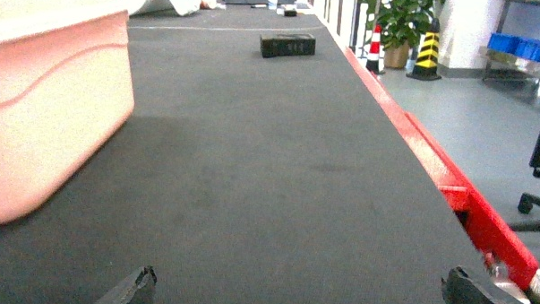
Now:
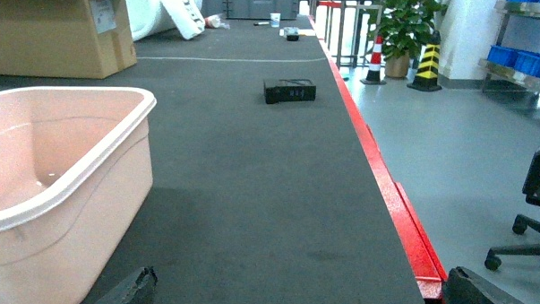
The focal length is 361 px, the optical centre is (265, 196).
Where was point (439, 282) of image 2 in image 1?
[464, 192]
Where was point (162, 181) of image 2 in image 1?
[145, 111]
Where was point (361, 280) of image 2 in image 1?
[373, 188]
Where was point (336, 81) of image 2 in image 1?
[336, 42]
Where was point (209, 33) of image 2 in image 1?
[204, 12]
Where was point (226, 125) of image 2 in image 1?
[219, 72]
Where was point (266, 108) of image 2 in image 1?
[262, 60]
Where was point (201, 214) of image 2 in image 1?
[188, 137]
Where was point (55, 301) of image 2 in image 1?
[1, 190]
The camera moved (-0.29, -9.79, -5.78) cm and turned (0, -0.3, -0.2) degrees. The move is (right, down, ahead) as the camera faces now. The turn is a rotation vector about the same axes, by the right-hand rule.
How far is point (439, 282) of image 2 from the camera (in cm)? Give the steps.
In image 1: (464, 192)
Lens distortion: small
Without the rotation = (464, 192) rotated by (0, 0.3, 0.2) degrees = (466, 193)
Shift in y = 193 - 282 = -89 px
Pixels from centre = 193 - 196 = -3 px
Depth = (focal length × move down - pixels from centre × move ahead) / shift = (361 × (-9.79) - (-3) × (-5.78)) / (-89) = (-3534.19 - 17.34) / (-89) = -3551.53 / (-89) = 39.9 cm
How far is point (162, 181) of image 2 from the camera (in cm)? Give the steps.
In image 1: (145, 111)
Lens distortion: small
Without the rotation = (145, 111) rotated by (0, 0.3, 0.2) degrees = (147, 111)
Shift in y = 111 - 181 = -70 px
Pixels from centre = 111 - 196 = -85 px
Depth = (focal length × move down - pixels from centre × move ahead) / shift = (361 × (-9.79) - (-85) × (-5.78)) / (-70) = (-3534.19 - 491.3) / (-70) = -4025.49 / (-70) = 57.5 cm
